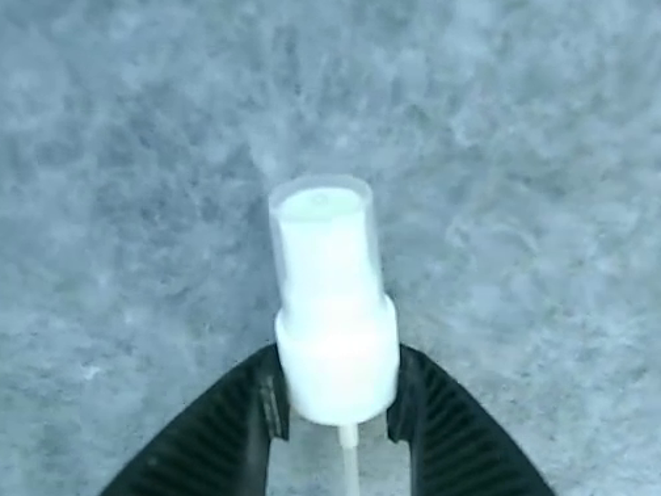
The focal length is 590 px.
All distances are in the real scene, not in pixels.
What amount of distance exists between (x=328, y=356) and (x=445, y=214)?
1.28 inches

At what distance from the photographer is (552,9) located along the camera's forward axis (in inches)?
3.26

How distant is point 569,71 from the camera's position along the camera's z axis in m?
0.087

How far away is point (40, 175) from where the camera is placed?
10.4cm

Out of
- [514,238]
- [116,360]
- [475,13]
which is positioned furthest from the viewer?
[116,360]

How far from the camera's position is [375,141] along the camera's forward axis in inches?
3.78

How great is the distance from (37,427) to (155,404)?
0.031m

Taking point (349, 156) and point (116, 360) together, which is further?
point (116, 360)

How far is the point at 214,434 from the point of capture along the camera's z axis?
0.317 ft

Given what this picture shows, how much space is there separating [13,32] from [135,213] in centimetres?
3.3

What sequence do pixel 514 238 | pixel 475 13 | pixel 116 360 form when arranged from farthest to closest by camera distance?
pixel 116 360 > pixel 514 238 > pixel 475 13

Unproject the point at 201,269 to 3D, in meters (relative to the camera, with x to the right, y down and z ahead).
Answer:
(-0.024, 0.004, 0.113)

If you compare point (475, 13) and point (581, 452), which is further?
point (581, 452)

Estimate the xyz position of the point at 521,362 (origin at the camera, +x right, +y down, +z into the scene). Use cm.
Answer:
(4.0, 2.4, 12.2)

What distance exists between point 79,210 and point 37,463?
0.080 meters

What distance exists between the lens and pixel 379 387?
11.1 cm

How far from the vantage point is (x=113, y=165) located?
10.2 centimetres

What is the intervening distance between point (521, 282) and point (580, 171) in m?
0.024

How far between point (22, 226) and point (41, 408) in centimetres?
5.1

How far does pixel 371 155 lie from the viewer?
0.097 m

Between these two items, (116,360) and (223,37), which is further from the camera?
(116,360)

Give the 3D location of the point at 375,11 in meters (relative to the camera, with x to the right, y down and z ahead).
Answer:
(0.007, -0.034, 0.085)

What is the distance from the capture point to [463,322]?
0.117 m
